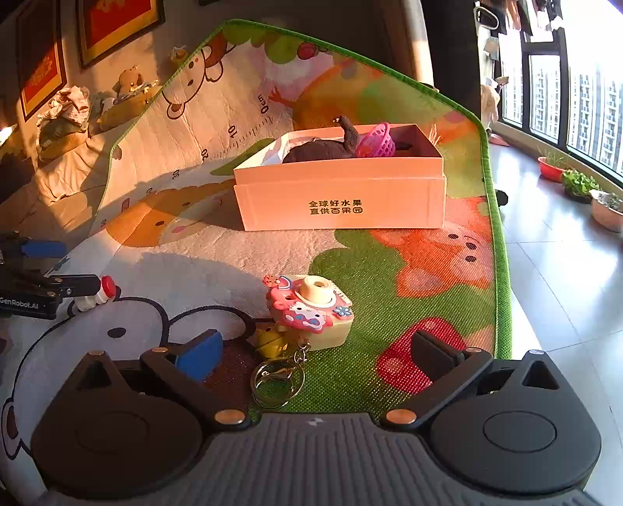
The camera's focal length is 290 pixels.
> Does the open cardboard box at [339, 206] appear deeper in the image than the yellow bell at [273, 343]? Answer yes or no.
Yes.
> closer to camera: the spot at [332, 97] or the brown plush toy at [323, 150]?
The brown plush toy at [323, 150].
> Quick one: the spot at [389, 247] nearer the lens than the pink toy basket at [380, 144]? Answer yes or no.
Yes.
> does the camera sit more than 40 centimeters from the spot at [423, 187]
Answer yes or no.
No.
